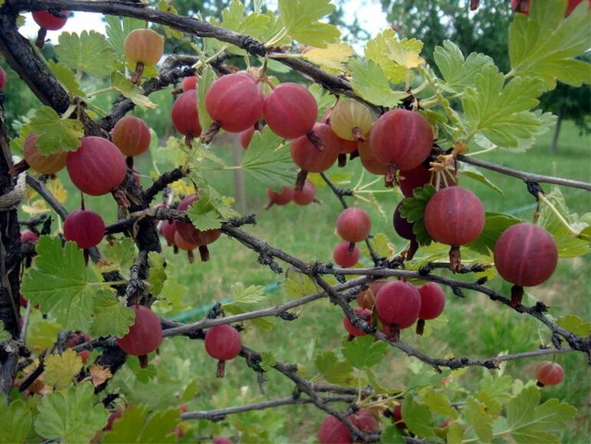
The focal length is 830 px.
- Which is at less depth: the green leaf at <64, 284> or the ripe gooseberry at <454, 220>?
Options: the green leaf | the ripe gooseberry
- the ripe gooseberry
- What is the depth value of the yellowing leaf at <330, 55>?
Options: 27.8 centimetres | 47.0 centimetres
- 27.8 centimetres
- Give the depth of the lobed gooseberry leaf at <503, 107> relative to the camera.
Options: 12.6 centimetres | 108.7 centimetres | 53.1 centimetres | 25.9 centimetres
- 25.9 centimetres
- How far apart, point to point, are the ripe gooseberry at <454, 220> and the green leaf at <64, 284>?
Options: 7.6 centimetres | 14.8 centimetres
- 14.8 centimetres
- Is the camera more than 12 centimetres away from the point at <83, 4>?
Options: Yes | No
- Yes
